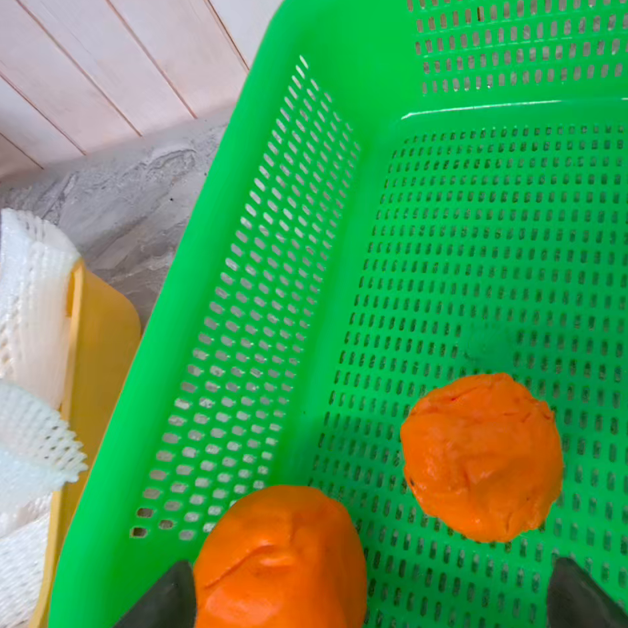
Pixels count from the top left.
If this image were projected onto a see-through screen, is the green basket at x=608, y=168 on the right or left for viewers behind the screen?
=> left
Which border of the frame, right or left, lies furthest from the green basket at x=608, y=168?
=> left
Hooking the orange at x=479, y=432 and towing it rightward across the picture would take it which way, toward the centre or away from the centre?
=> away from the centre
